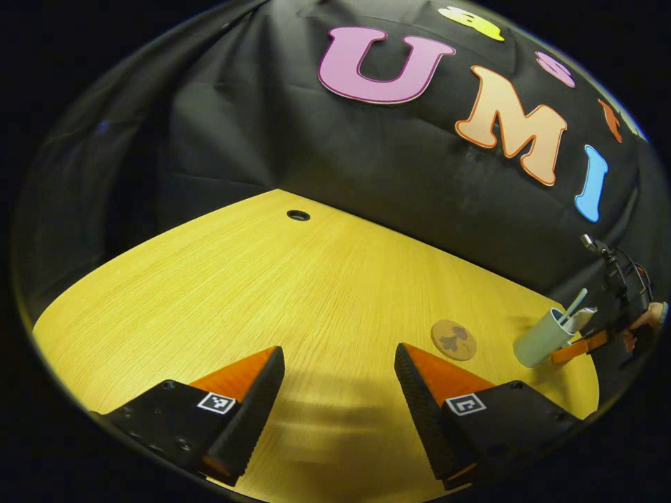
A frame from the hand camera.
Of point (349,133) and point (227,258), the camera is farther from point (349,133).
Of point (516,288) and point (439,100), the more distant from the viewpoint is point (516,288).
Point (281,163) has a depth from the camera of 51.7 cm.
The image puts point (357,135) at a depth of 45.8 cm.
